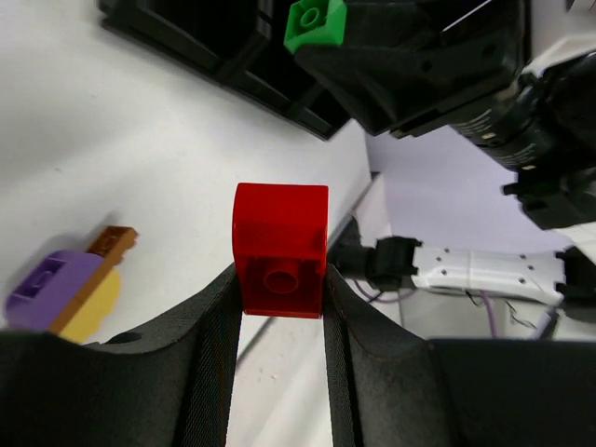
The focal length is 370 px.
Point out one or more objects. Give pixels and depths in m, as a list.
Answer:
- red square plastic brick (280, 244): 0.122 m

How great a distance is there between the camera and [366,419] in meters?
0.064

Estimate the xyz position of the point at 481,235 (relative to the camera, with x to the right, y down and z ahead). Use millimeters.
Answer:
(424, 21, 831)

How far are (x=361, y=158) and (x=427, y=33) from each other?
56.3cm

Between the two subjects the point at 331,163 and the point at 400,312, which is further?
the point at 400,312

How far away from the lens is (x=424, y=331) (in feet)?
3.528

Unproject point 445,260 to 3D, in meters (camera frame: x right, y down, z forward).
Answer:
(0.225, 0.052, 0.549)

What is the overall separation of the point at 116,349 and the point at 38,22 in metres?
0.282

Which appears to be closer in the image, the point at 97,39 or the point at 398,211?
the point at 97,39

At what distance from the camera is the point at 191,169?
0.368 metres

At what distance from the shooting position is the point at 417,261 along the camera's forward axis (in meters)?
0.566

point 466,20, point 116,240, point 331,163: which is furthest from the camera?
point 331,163

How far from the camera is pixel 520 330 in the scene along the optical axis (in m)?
0.890

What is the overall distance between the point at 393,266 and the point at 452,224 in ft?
1.159

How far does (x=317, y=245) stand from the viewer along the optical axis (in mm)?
121

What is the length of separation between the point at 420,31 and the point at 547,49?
0.069 meters

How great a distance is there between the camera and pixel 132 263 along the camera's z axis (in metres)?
0.315

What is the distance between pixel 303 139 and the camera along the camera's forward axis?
556 mm
